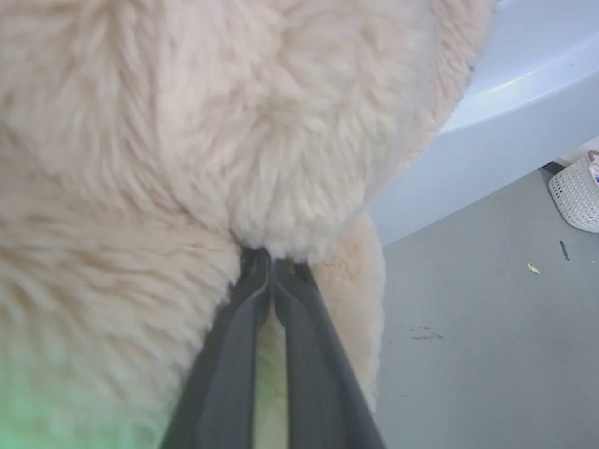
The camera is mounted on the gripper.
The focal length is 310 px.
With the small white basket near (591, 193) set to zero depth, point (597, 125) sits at -27.9 in.
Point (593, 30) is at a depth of 7.2 in.
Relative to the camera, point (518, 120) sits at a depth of 9.0 in.
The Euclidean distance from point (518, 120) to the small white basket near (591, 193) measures 39.9 in.
